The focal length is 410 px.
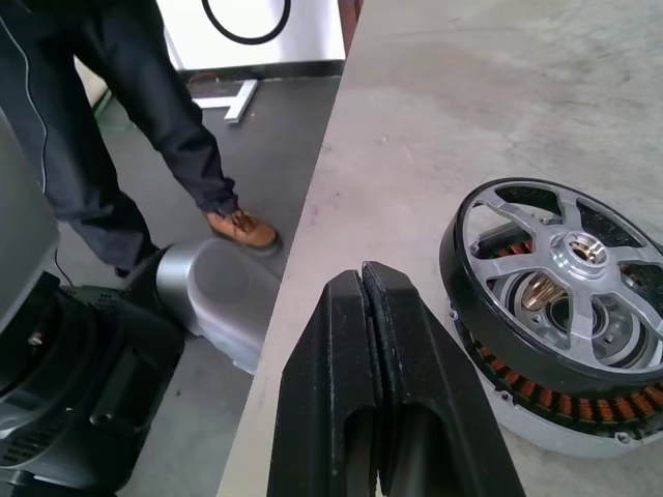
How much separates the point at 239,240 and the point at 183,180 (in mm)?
211

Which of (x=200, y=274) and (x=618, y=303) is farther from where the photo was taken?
(x=200, y=274)

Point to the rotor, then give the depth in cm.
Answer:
(565, 264), 13.4 cm

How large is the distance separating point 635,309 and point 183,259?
1.014ft

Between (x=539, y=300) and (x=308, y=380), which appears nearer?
(x=308, y=380)

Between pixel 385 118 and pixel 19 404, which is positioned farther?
pixel 385 118

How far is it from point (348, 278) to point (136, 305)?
26.5 cm

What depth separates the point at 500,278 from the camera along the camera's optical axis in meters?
0.139

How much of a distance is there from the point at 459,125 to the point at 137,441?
1.005 feet

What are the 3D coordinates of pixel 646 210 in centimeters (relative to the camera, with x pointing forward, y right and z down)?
(19.7, 15.5, -1.9)

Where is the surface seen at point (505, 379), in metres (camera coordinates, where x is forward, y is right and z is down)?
(0.140, 0.061, 0.045)

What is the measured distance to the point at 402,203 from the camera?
0.771 feet

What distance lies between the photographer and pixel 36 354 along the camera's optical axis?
221 millimetres

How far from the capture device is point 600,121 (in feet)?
0.804

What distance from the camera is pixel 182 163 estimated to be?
951mm

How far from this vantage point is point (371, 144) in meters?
0.267

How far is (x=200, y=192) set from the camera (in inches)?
39.98

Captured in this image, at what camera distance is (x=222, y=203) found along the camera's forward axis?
105.1cm
